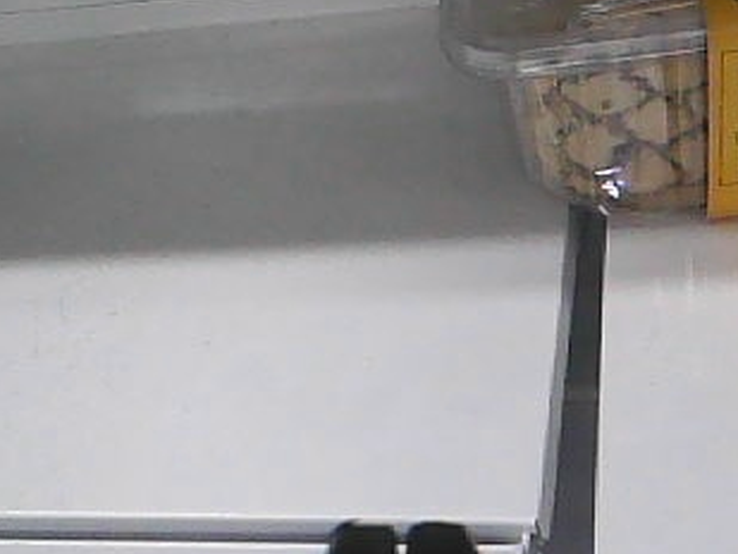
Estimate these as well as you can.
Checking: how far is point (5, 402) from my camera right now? Point (5, 402) is at a depth of 42.7 centimetres.
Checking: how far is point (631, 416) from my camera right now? Point (631, 416) is at a depth of 35.2 centimetres.
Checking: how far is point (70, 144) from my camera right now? Point (70, 144) is at a depth of 57.0 centimetres.
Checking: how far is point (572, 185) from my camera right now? Point (572, 185) is at a depth of 42.7 centimetres.
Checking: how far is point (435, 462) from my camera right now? Point (435, 462) is at a depth of 35.7 centimetres.
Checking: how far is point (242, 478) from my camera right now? Point (242, 478) is at a depth of 37.1 centimetres.
